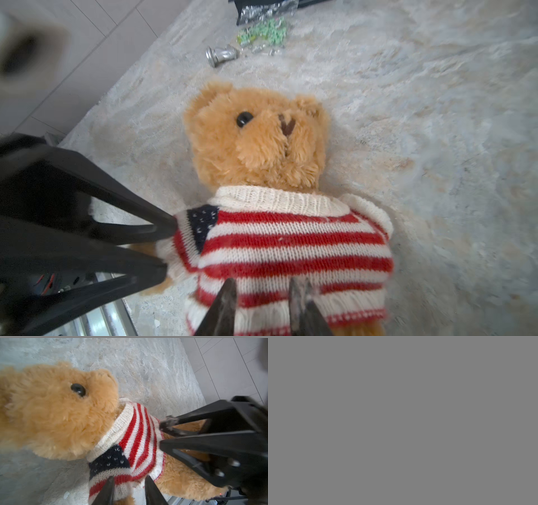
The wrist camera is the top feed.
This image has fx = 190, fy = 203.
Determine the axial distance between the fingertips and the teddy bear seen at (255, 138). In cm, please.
7.1 cm
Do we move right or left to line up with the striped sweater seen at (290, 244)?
right
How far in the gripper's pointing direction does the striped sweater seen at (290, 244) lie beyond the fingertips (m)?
0.026 m
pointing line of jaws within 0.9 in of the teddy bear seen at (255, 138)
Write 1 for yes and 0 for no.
0
